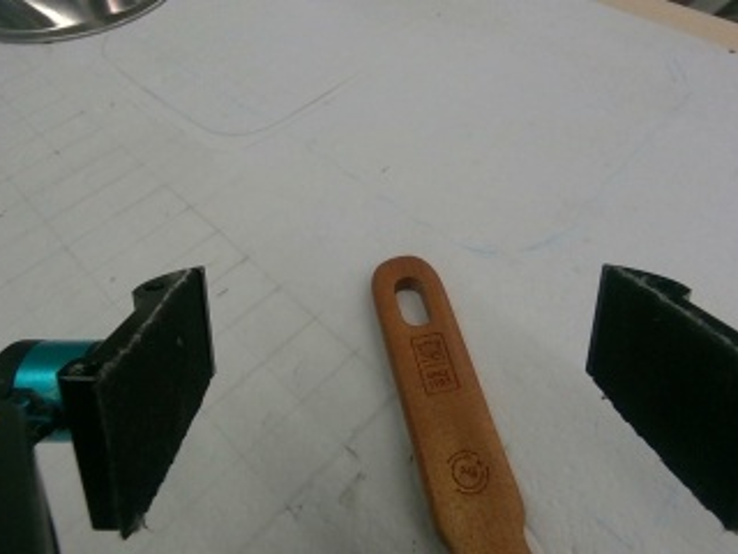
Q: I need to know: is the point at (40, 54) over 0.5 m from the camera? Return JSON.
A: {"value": false}
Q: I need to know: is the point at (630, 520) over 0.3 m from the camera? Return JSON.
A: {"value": false}
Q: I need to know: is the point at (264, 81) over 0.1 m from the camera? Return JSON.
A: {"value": true}
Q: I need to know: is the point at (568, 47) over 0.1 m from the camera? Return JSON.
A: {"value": true}
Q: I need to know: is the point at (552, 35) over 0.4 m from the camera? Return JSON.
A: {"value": false}
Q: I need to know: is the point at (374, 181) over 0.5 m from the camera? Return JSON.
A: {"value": false}
